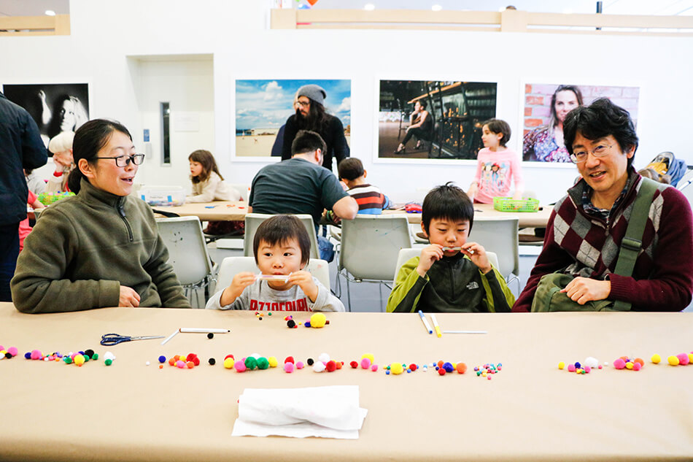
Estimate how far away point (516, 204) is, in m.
3.693
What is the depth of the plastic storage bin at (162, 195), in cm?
390.8
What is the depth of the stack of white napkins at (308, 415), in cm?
85.4
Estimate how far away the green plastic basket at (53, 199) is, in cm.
382.6
